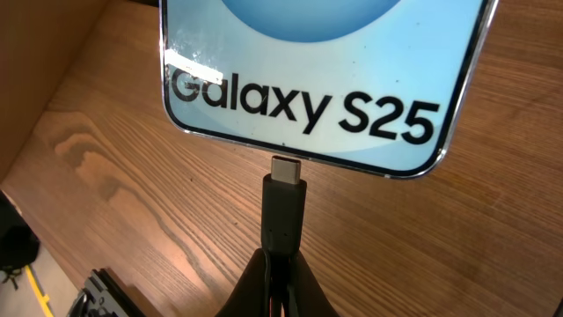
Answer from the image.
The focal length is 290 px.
**Question:** What is the distance between the camera and the charger at (285, 207)?
**Answer:** 0.085 meters.

**Question:** depth of the phone at (318, 53)
**Answer:** 0.059 meters.

**Question:** Which of the two, pixel (46, 210) or pixel (407, 214), is further from the camera?
**Answer:** Pixel (46, 210).

**Question:** Could you check if pixel (268, 215) is closer to the camera than 0.054 meters? Write 1 for yes and 0 for no.
**Answer:** 0

